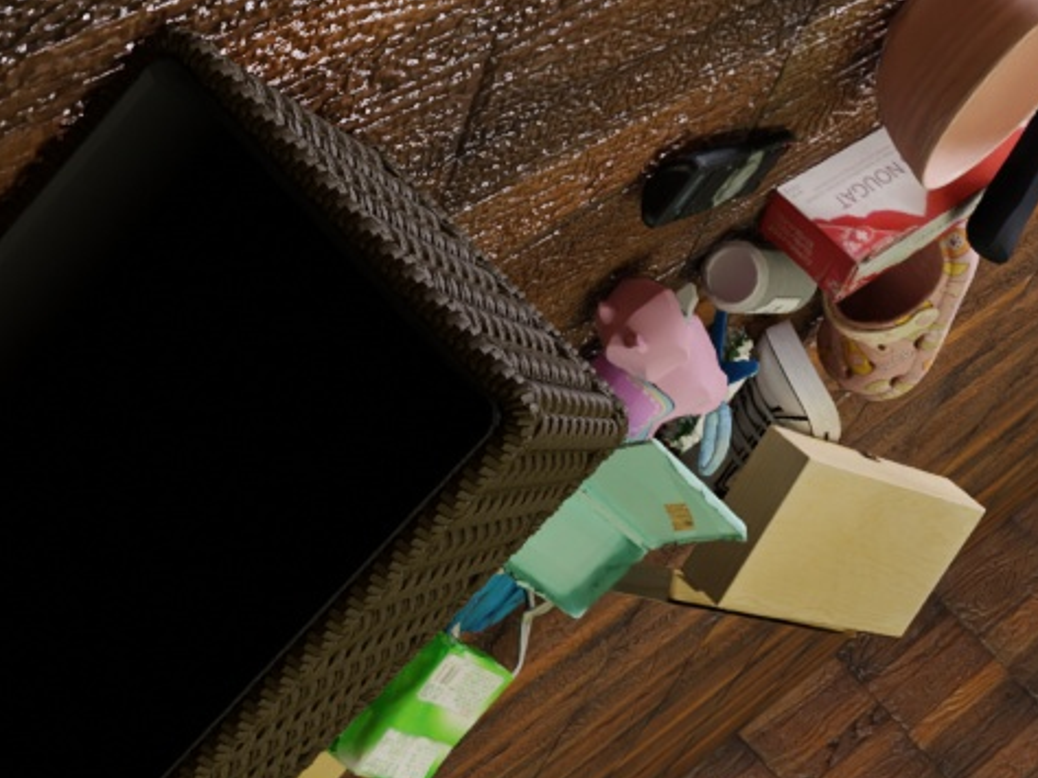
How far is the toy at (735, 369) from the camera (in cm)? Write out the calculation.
Endpoints: (744, 331), (682, 456)
True span ≈ 9.5 cm
Span in the image = √((744 − 682)² + (456 − 331)²) = 140 px
Focal length ≈ 2010 px
Depth = focal length × true span / span in the image = 2010 × 9.5 / 140 = 136.4 cm
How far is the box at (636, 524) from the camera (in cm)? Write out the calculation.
Endpoints: (560, 611), (696, 475)
True span ≈ 11.4 cm
Span in the image = √((696 − 560)² + (611 − 475)²) = 192 px
Depth = focal length × true span / span in the image = 2010 × 11.4 / 192 = 119.3 cm
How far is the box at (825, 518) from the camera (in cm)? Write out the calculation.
Endpoints: (623, 584), (983, 509)
True span ≈ 27.2 cm
Span in the image = √((983 − 623)² + (584 − 509)²) = 368 px
Depth = focal length × true span / span in the image = 2010 × 27.2 / 368 = 148.6 cm
